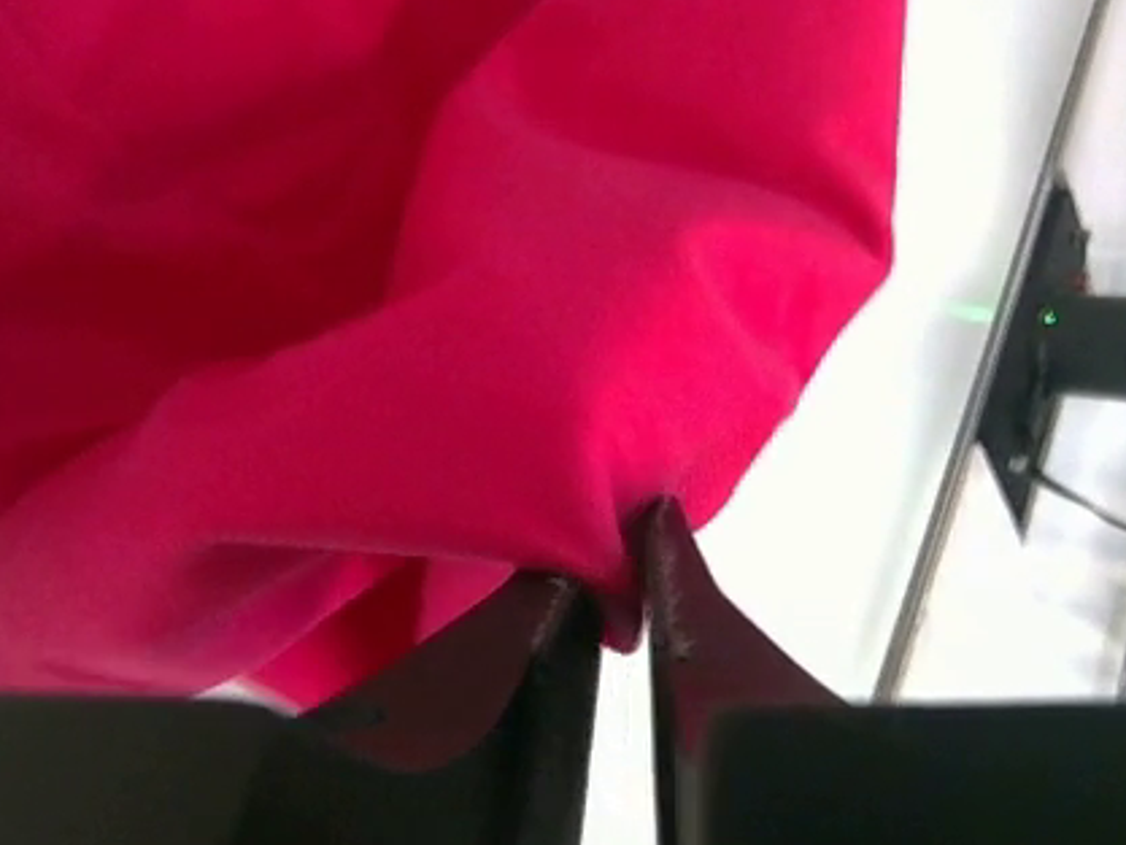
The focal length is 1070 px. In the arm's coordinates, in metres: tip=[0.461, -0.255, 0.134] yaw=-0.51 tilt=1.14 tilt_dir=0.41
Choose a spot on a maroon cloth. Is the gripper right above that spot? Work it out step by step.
Maroon cloth: pixel (306, 228)
Going straight down, the gripper lands at: (196, 446)
Offset right in the image ≈ 0.021 m
Offset up in the image ≈ 0.045 m
Image right, in the arm's axes = (cos(yaw), sin(yaw)) = (cos(-0.51), sin(-0.51)) = (0.873, -0.488)
Image up, in the arm's axes = (-sin(yaw), cos(yaw)) = (0.488, 0.873)
Move = offset right × image right + offset up × image up = 0.021 × (0.873, -0.488) + 0.045 × (0.488, 0.873) = (0.040, 0.029) m
Goal = tip + move = (0.461, -0.255) + (0.040, 0.029) = (0.501, -0.226) m
Length of the move = √(0.040² + 0.029²) = 0.049 m
Lined up (within 0.02 m)? 0.049 ≥ 0.02, so no
